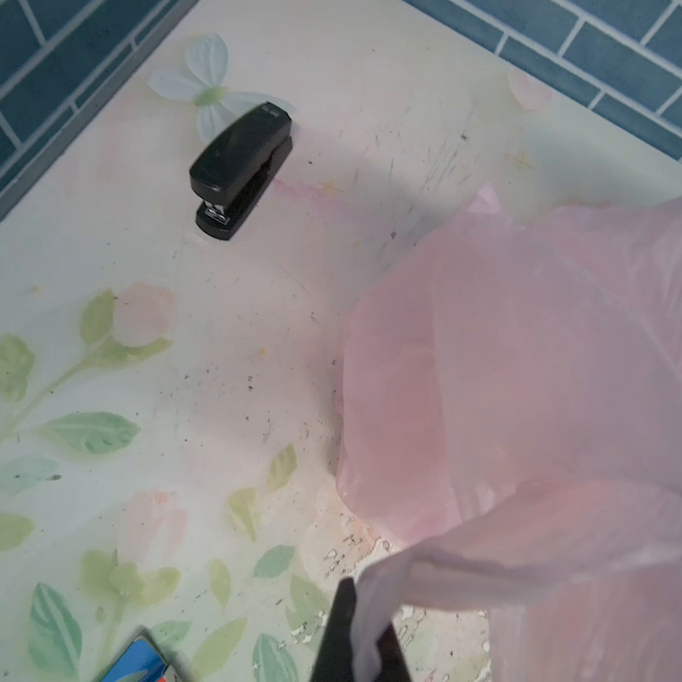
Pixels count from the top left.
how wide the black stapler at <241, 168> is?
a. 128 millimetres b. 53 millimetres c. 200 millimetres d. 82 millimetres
b
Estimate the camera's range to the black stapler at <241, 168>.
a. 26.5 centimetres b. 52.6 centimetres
a
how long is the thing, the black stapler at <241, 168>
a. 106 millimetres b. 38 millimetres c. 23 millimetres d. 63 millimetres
a
